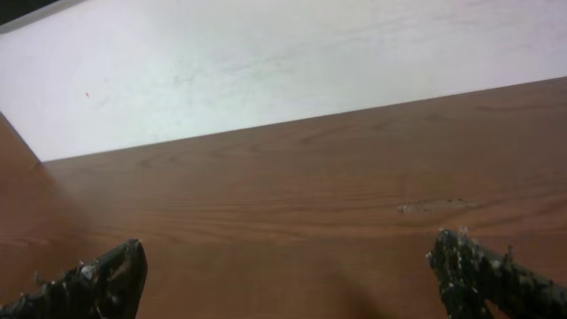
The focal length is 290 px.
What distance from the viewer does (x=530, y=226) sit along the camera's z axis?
0.897 feet

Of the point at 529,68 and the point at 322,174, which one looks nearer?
the point at 322,174

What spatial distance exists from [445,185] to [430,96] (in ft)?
0.881

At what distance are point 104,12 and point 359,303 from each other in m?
0.732

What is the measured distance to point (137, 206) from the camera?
509 millimetres

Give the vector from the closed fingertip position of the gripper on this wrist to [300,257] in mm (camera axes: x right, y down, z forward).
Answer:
(22, 74, 221)

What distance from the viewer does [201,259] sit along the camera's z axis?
35.4 cm

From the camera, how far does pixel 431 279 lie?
25.5 centimetres

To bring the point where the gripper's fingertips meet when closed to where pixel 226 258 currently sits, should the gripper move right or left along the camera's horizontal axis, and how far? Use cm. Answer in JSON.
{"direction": "left", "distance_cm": 6.5}

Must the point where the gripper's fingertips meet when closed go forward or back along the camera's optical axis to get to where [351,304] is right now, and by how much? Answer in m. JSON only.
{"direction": "forward", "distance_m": 0.161}

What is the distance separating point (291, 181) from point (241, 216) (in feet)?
0.310

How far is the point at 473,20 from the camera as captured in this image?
479mm

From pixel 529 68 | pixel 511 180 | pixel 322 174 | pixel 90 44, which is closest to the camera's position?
pixel 511 180

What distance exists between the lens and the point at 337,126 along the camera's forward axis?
564mm

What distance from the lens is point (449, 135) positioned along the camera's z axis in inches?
17.18

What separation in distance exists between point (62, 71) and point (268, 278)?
2.523ft

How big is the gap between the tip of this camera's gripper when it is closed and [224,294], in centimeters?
24.0

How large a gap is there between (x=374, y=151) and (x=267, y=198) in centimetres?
18.3

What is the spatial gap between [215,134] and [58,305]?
66.0cm

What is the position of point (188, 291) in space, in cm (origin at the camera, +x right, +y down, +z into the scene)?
(-10.3, 14.8, 31.8)

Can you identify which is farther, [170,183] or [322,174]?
[170,183]

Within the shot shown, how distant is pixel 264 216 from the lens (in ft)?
1.286

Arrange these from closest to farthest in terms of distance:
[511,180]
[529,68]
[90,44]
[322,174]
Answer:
1. [511,180]
2. [322,174]
3. [529,68]
4. [90,44]

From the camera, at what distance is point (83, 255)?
42.6 centimetres

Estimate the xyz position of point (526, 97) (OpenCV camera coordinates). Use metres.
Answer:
(0.405, -0.101, 0.469)

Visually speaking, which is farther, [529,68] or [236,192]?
[529,68]

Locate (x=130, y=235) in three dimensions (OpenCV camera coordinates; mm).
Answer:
(-230, 118, 438)
